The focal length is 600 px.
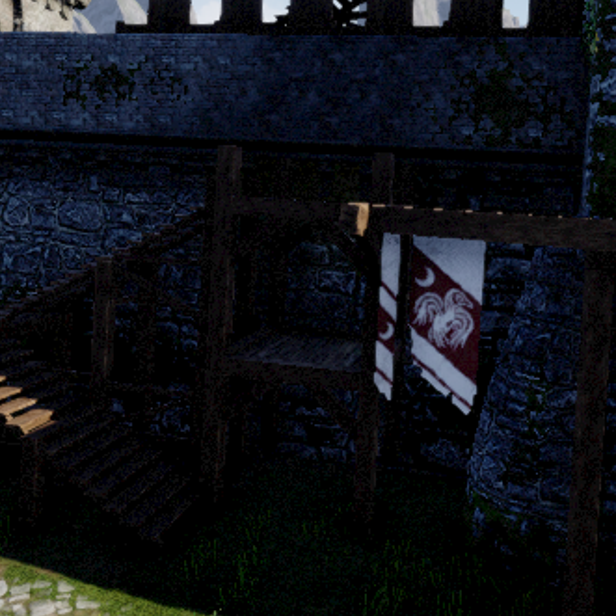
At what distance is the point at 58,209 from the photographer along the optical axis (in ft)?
55.3

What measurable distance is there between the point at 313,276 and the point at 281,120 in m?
3.90

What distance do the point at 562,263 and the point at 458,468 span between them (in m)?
6.46

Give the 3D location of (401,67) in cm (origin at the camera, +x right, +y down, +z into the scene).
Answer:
(216, -557, 1292)

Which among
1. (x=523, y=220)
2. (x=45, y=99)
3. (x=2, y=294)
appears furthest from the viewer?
(x=2, y=294)

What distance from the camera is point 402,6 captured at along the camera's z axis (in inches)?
533

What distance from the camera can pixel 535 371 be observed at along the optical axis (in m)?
10.1

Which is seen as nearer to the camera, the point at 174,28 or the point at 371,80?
the point at 371,80

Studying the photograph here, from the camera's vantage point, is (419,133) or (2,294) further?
(2,294)

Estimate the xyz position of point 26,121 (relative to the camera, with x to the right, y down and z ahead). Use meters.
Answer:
(-7.23, -4.99, 16.15)

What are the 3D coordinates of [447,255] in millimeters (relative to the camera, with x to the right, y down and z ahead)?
(2166, -827, 8902)

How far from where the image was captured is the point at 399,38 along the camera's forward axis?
12808 millimetres

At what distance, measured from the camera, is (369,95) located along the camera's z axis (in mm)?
13252

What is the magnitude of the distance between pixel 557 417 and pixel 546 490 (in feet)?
3.86

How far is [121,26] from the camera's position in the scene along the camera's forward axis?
16.0 meters

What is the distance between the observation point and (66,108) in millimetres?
15745

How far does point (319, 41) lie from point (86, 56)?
6.18 meters

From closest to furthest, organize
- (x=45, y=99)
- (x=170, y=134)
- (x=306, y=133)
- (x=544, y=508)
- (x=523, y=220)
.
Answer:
(x=523, y=220), (x=544, y=508), (x=306, y=133), (x=170, y=134), (x=45, y=99)

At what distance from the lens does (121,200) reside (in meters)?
16.2

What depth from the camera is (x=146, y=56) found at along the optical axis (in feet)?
48.6

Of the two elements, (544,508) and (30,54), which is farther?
(30,54)

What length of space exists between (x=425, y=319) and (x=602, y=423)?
9.45 feet

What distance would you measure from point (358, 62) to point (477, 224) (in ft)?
22.5
